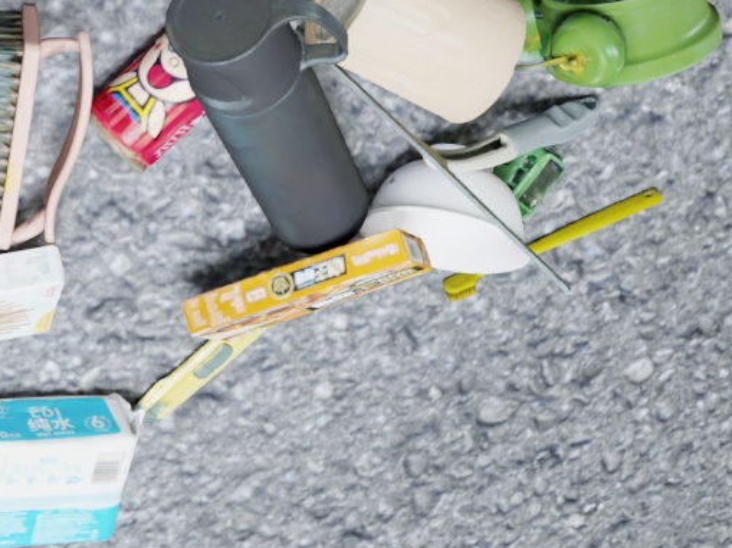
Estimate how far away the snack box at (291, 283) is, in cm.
86.6
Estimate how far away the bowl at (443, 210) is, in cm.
90.3
